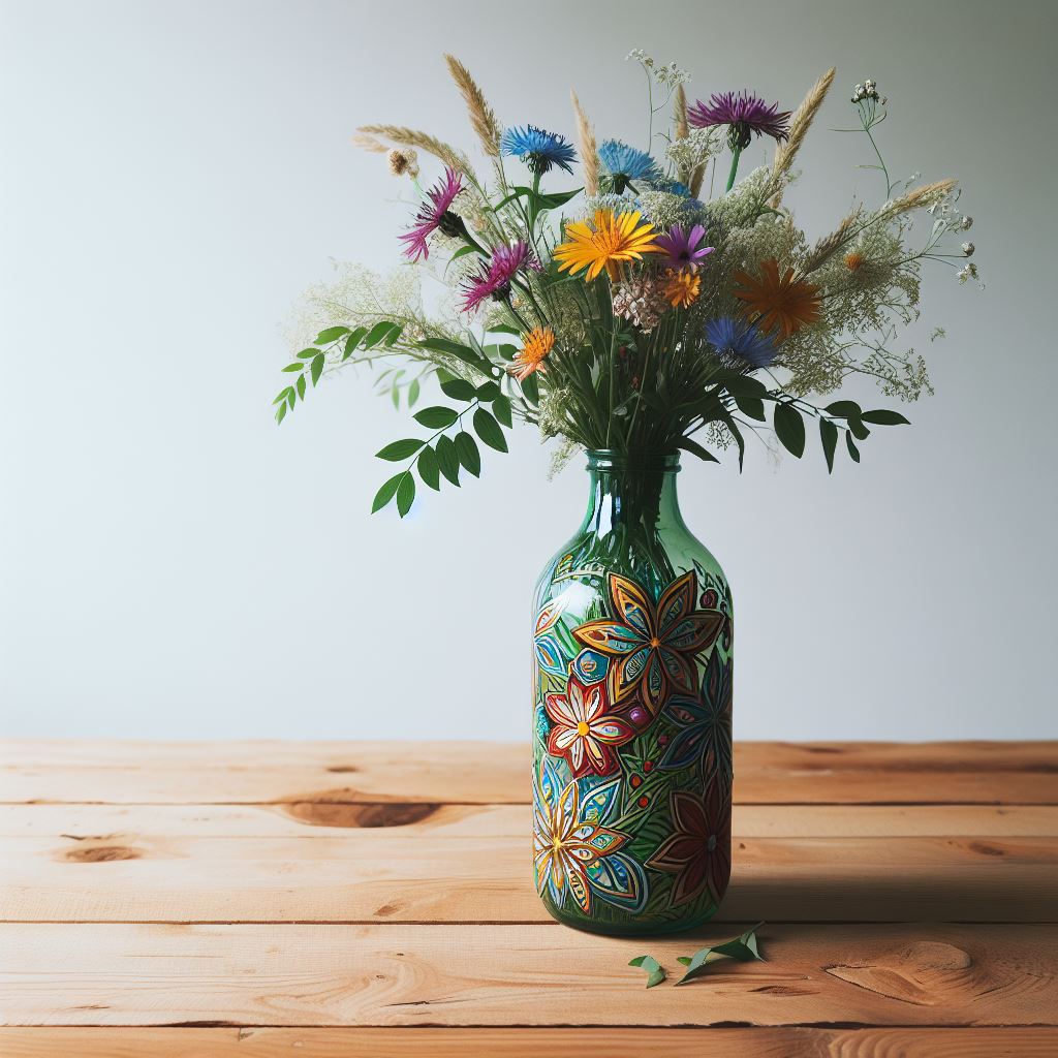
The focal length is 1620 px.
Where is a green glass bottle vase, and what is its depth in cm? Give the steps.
Position in the image: (630, 710)
Opposite edges: (630, 460), (630, 930)
Apparent size = 930 - 460 = 470 px
Physical size ≈ 23.7 cm
Depth = focal length × physical size / apparent size = 1620 × 23.7 / 470 = 81.7 cm
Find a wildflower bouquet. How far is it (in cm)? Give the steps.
Position in the image: (628, 290)
Opposite edges: (306, 321), (972, 248)
Apparent size = √((972 - 306)² + (321 - 248)²) = 670 px
Physical size ≈ 33.6 cm
Depth = focal length × physical size / apparent size = 1620 × 33.6 / 670 = 81.2 cm
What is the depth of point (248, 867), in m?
0.908
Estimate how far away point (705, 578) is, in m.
0.823
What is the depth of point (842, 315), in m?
0.818
